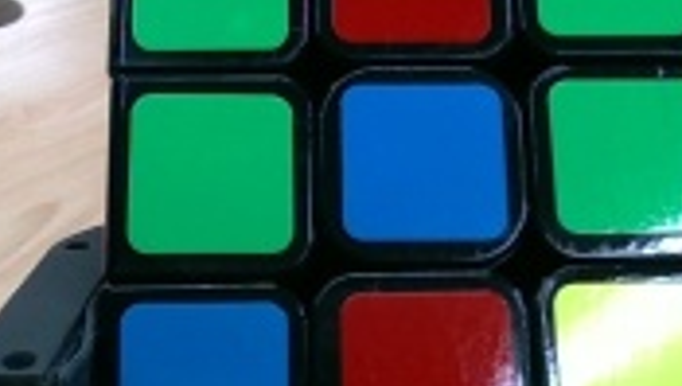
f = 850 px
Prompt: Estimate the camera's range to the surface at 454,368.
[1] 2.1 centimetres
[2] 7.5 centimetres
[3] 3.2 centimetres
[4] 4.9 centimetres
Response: 2

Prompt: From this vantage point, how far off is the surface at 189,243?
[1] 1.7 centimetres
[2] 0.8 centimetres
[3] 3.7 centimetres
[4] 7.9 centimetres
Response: 4

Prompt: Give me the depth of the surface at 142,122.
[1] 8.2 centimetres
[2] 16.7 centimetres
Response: 1

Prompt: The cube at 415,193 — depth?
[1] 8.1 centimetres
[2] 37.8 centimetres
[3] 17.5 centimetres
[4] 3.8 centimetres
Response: 1

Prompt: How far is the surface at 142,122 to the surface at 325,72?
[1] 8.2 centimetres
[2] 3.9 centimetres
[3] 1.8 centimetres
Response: 3

